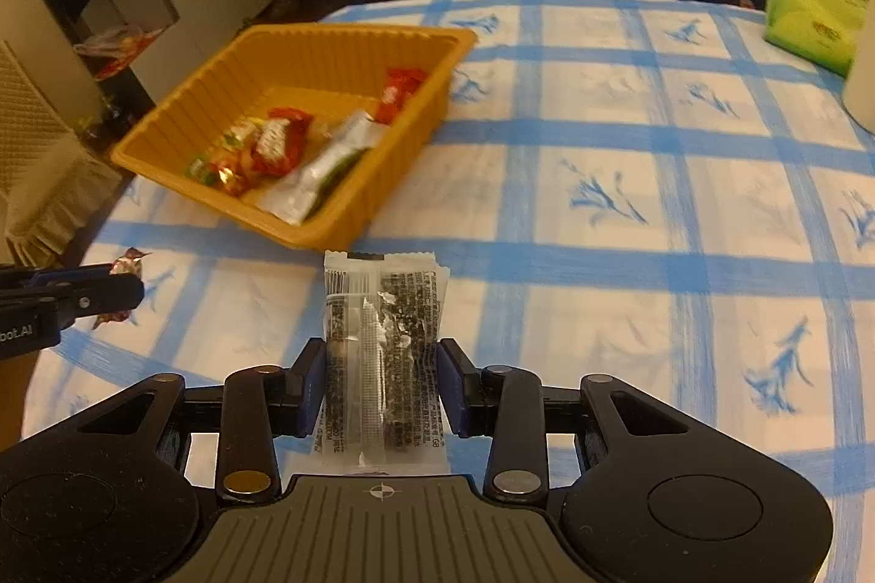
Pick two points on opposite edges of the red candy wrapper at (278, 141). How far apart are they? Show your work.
Physical size ≈ 4.0 cm
Edge pixels: (258, 136), (304, 148)
Apparent size = sqrt((304 - 258)^2 + (148 - 136)^2) = 48 px
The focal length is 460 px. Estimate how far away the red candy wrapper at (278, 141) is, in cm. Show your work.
Depth = focal length * physical size / apparent size = 460 * 4.0 / 48 = 38.3 cm
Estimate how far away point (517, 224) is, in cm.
28.3
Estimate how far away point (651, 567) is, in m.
0.036
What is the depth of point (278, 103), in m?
0.453
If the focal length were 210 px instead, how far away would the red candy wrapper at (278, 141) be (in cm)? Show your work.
Depth = focal length * physical size / apparent size = 210 * 4.0 / 48 = 17.5 cm
